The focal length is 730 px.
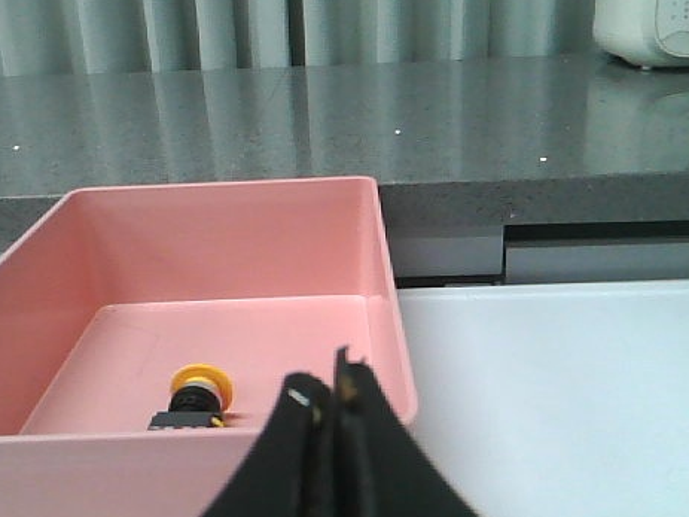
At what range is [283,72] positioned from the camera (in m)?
1.109

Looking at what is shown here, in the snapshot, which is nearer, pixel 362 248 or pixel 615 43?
pixel 362 248

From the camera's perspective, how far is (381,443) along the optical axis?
8.9 cm

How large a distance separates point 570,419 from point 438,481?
39.3 centimetres

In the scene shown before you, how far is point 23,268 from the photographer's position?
46.8cm

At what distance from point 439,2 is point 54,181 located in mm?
740

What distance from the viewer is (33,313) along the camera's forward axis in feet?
1.565

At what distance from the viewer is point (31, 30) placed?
1163mm

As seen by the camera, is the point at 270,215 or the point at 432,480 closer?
the point at 432,480

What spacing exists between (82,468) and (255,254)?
31.1cm

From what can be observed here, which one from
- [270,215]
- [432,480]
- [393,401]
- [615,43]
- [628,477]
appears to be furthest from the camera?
[615,43]

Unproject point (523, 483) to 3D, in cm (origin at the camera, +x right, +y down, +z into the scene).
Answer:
(9.4, 11.8, 40.0)

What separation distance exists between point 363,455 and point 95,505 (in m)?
0.245

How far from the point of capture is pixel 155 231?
57.3 centimetres

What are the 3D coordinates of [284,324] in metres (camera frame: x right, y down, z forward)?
(-0.046, 0.050, 0.563)

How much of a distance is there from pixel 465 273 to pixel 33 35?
898 mm

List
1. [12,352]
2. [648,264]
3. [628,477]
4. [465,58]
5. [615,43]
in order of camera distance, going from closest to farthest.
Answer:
[628,477], [12,352], [648,264], [615,43], [465,58]

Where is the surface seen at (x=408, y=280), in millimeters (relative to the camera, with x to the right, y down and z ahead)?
(54, 19, 629)

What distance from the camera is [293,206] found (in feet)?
1.874

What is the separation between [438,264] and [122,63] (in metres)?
0.797

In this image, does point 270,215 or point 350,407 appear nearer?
point 350,407

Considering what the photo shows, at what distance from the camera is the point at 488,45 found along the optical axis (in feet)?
3.907

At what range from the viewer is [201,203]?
22.31 inches
